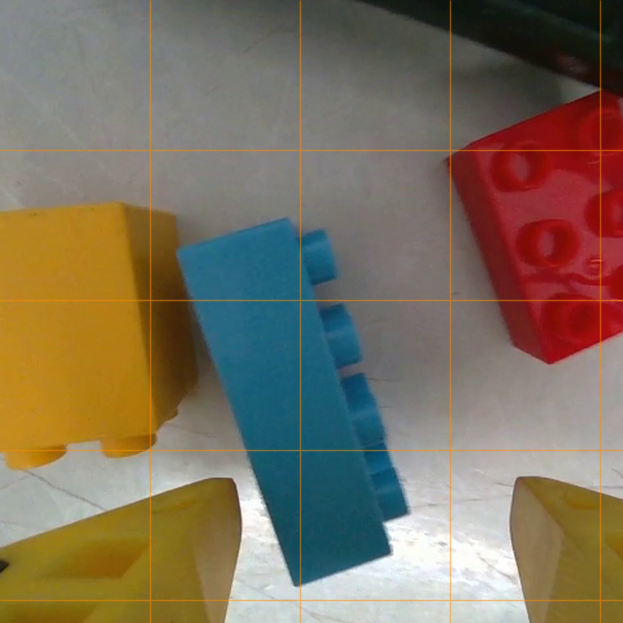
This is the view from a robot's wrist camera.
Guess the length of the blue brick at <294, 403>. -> 6.2 centimeters.
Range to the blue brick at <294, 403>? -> 8.7 centimeters.
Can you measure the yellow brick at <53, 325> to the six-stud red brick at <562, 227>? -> 9.2 centimeters.
